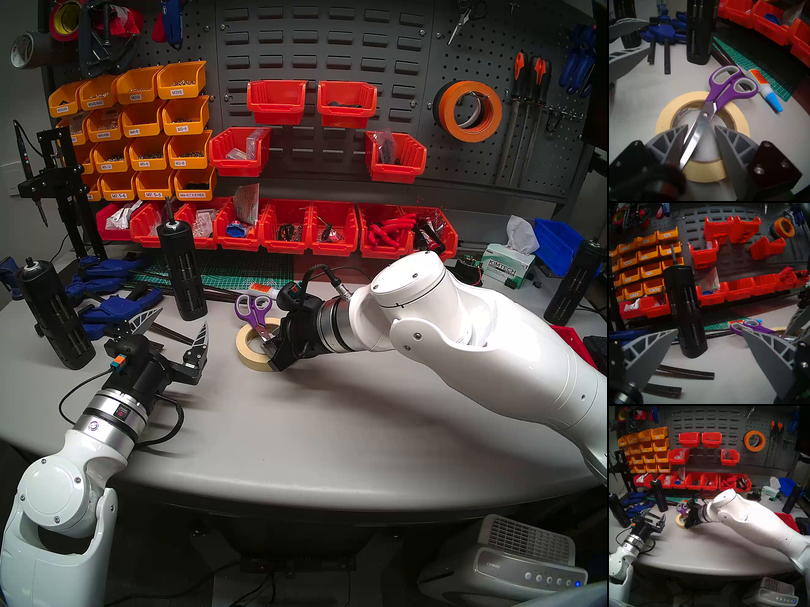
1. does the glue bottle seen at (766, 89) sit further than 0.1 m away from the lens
yes
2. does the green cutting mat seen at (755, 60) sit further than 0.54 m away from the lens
no
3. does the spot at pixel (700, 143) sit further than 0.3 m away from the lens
no
